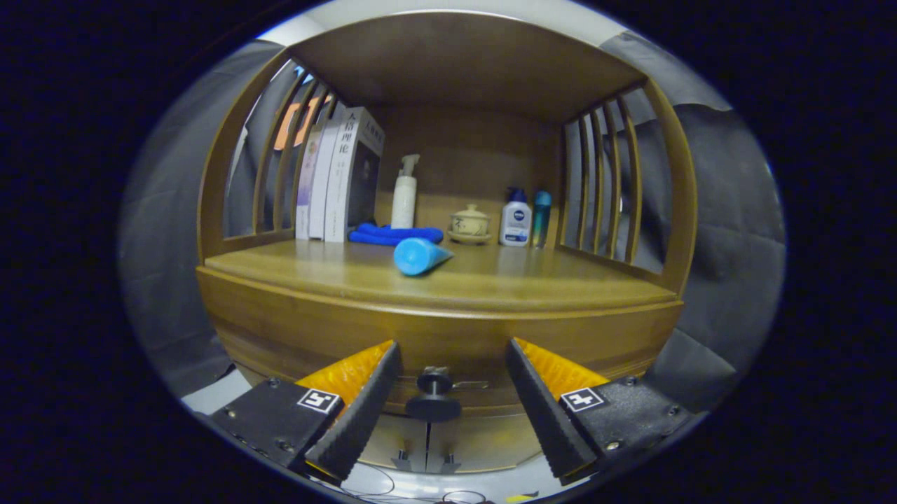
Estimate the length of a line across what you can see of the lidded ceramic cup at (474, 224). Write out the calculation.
Actual size ≈ 6.9 cm
Edges: (450, 224), (488, 224)
Size in the image = 488 - 450 = 38 px
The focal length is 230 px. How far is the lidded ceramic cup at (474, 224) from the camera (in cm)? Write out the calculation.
Distance from the camera = focal length * actual size / size in the image = 230 * 6.9 / 38 = 41.8 cm
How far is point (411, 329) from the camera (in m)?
0.132
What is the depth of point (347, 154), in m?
0.296
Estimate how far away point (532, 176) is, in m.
0.461
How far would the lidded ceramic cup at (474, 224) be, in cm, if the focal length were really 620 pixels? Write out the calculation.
Distance from the camera = focal length * actual size / size in the image = 620 * 6.9 / 38 = 112.6 cm
